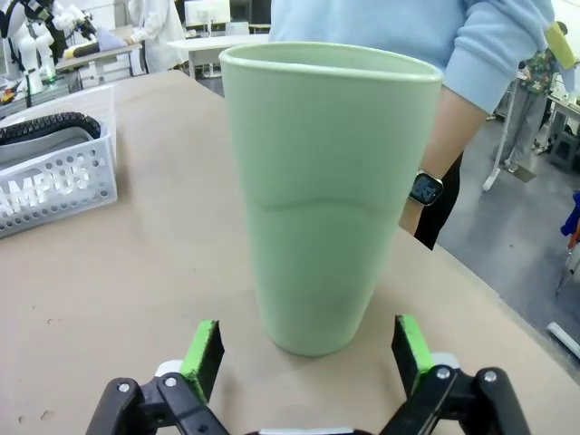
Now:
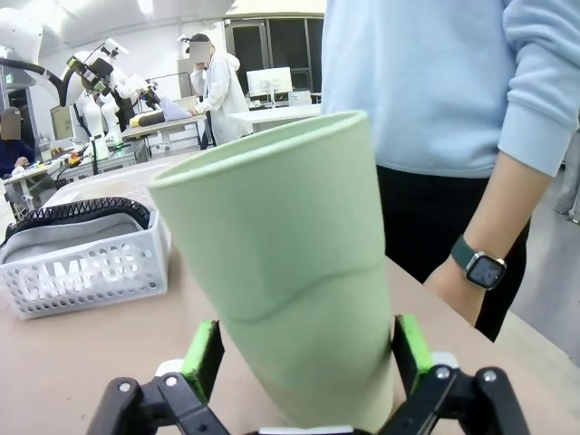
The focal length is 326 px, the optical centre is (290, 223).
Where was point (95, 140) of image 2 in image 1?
[29, 75]
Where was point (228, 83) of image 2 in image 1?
[166, 13]
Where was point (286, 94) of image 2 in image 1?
[224, 25]
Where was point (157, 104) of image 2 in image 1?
[92, 35]
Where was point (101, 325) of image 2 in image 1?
[56, 237]
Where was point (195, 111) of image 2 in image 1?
[130, 40]
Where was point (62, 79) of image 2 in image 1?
[5, 11]
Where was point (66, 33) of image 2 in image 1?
out of view
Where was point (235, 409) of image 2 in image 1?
[192, 292]
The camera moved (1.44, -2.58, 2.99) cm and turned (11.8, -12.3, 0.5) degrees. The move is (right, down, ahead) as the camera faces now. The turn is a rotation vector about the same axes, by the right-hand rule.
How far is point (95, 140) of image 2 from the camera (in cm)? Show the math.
In image 1: (29, 75)
Lens distortion: too large to triangulate
Depth: about 184.4 cm
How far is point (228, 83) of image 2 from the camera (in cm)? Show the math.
In image 1: (166, 13)
Lens distortion: too large to triangulate
Depth: about 200.2 cm
